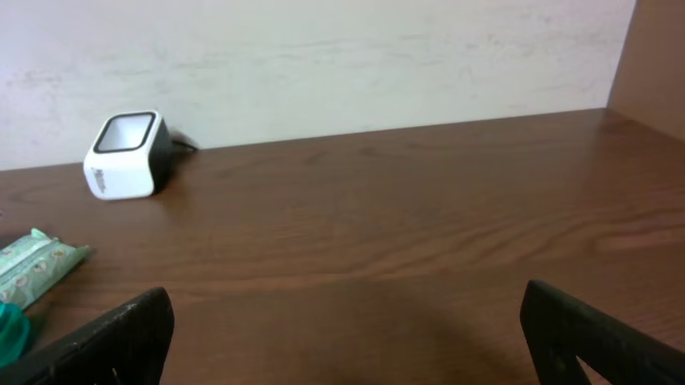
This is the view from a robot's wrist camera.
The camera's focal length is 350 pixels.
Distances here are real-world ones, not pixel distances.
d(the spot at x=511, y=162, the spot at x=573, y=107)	254 mm
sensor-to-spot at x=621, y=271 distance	304 mm
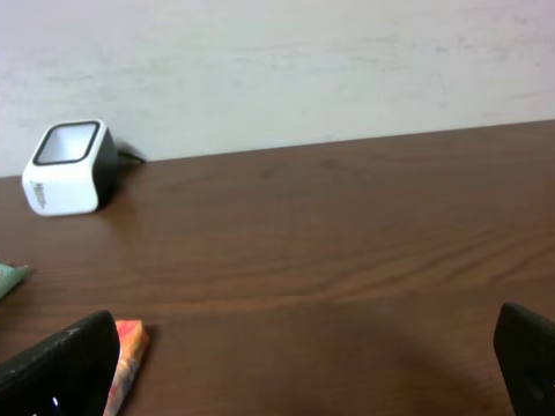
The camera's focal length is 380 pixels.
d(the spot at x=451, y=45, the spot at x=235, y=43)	322 mm
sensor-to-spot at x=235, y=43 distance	536 mm
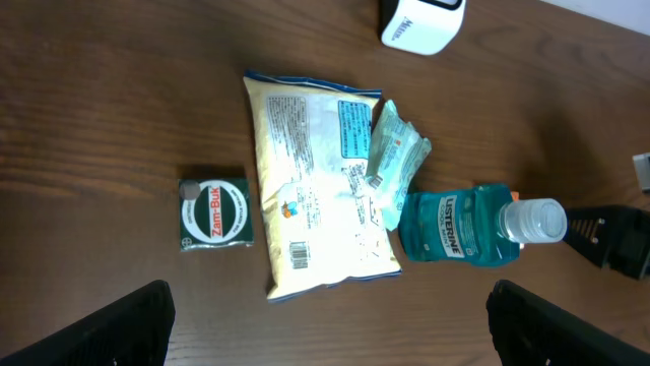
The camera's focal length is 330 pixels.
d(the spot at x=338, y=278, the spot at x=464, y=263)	185 mm
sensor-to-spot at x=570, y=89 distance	536 mm
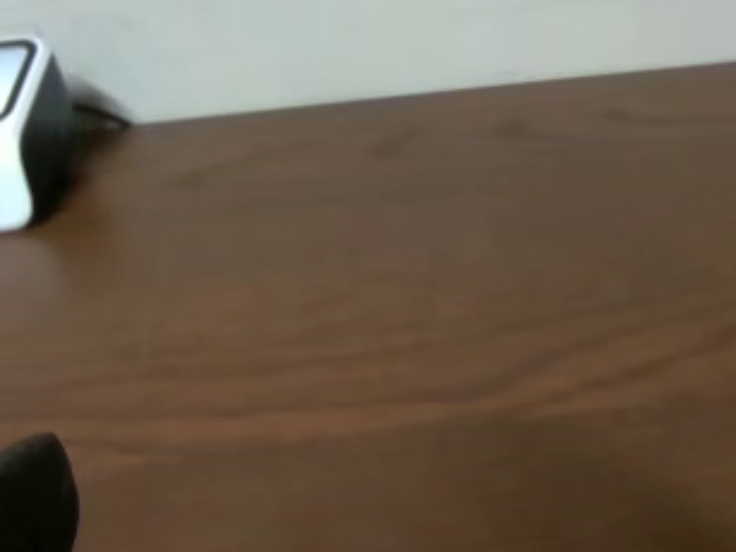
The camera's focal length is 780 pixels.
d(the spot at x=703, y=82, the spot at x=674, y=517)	394 mm
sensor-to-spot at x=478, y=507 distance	288 mm
